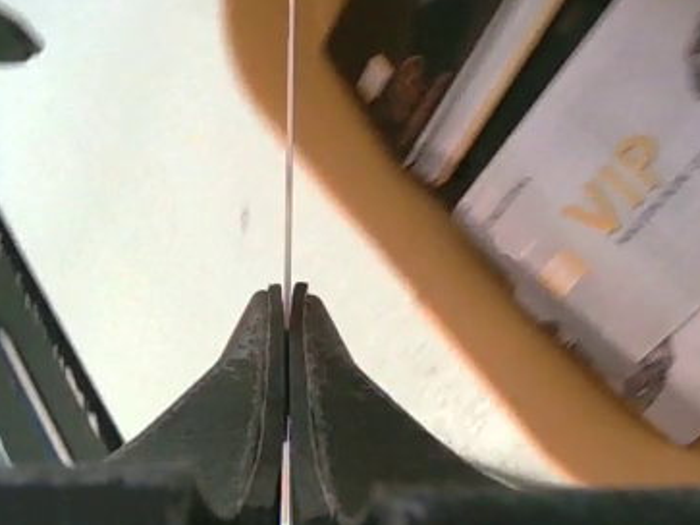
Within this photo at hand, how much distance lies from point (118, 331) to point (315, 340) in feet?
1.007

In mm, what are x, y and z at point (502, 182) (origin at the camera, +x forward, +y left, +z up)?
(211, -38, 20)

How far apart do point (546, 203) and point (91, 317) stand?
0.283m

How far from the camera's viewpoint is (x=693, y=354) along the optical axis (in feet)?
0.636

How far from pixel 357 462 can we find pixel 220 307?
269mm

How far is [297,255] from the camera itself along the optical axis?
302 mm

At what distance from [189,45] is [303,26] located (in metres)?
0.090

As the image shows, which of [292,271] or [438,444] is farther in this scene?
[292,271]

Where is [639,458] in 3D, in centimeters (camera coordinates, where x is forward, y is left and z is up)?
(20.0, -6.6, -4.5)

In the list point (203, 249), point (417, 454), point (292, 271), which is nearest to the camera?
point (417, 454)

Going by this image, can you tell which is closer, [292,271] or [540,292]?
[540,292]

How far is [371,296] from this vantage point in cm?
28.2

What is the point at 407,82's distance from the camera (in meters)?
0.227

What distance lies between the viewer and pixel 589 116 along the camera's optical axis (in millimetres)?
192

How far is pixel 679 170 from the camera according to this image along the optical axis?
0.183 m

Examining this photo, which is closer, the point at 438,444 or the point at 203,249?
the point at 438,444

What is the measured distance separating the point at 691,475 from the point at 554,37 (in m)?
0.105

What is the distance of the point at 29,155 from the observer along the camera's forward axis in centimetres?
42.8

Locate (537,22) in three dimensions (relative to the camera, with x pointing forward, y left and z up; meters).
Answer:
(0.197, -0.044, 0.057)

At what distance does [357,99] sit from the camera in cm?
24.2

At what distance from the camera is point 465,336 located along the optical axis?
8.12 inches

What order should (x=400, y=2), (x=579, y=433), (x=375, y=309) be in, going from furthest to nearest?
(x=375, y=309)
(x=400, y=2)
(x=579, y=433)

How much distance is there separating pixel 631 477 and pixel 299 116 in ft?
0.408
